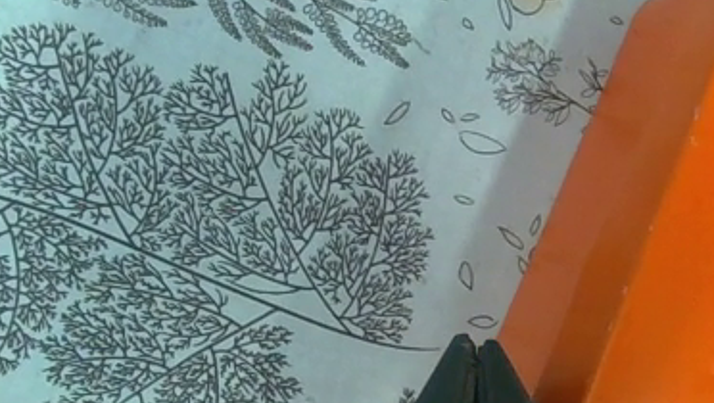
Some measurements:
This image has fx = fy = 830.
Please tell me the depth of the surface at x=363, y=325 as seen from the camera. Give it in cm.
19.9 cm
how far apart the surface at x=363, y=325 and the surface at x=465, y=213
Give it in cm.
3.6 cm
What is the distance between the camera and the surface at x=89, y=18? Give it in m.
0.193 m
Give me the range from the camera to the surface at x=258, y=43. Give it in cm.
19.4 cm
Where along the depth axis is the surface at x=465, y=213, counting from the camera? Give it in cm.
19.7 cm
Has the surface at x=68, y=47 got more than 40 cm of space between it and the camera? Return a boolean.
false
